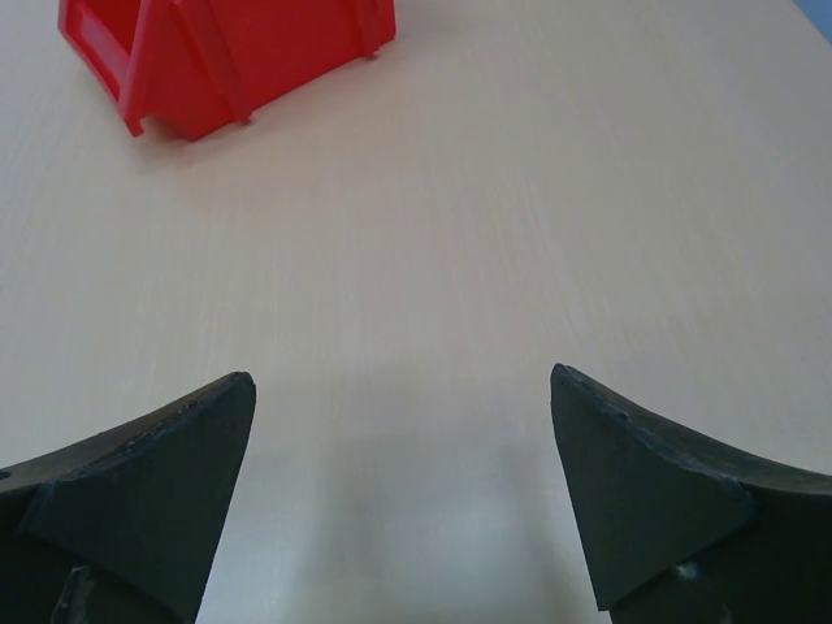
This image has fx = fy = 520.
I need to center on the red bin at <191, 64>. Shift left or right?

I'm going with left.

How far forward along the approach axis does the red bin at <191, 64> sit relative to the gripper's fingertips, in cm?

Estimated 17.8 cm.

